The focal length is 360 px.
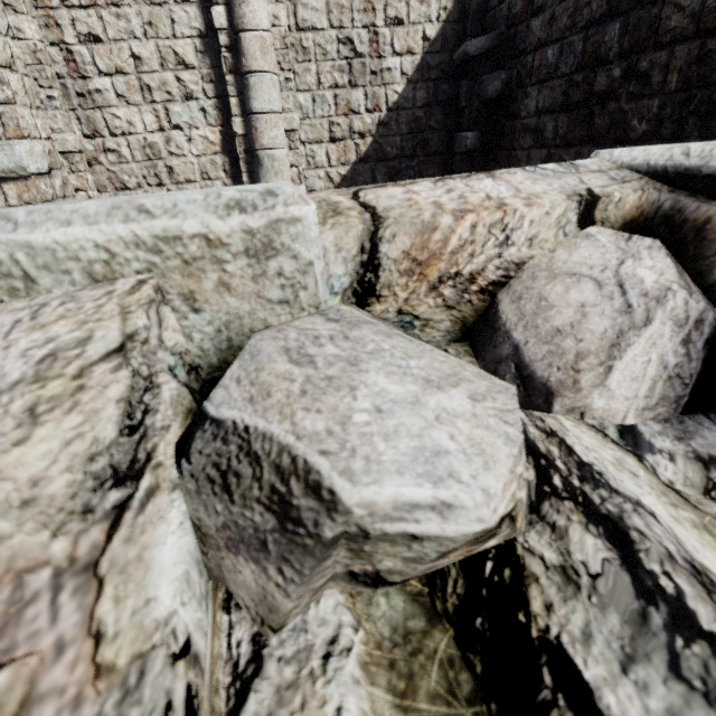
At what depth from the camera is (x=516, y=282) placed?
2.23 ft

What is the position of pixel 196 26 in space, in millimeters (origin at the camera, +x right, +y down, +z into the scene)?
(-3007, -6171, 6660)

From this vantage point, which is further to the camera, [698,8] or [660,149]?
[698,8]

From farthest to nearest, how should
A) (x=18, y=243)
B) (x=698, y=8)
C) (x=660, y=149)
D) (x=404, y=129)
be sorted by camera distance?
1. (x=404, y=129)
2. (x=698, y=8)
3. (x=660, y=149)
4. (x=18, y=243)

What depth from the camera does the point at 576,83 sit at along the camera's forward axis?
17.6ft

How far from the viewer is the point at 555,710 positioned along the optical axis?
1.02ft

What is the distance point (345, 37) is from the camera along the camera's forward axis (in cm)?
721

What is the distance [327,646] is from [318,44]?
950 centimetres

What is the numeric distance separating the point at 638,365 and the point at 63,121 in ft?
31.3

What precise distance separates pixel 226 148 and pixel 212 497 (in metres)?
8.98

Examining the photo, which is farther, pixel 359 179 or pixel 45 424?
pixel 359 179

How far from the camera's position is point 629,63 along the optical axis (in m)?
4.57

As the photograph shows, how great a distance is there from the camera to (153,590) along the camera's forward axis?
0.32m

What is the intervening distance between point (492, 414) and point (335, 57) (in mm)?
9306

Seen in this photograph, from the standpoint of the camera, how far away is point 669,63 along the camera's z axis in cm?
414

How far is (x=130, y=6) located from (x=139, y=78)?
105 centimetres

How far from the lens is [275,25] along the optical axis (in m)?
6.68

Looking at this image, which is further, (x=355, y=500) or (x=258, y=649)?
(x=258, y=649)

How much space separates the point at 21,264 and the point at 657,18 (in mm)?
6653

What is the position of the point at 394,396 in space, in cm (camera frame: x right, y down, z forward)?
(4, 4, 41)

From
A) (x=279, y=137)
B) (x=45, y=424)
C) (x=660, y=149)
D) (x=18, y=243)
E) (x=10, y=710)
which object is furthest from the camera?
(x=279, y=137)

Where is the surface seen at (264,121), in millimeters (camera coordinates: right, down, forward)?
(-1836, -4650, 7035)

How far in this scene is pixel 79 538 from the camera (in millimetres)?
263
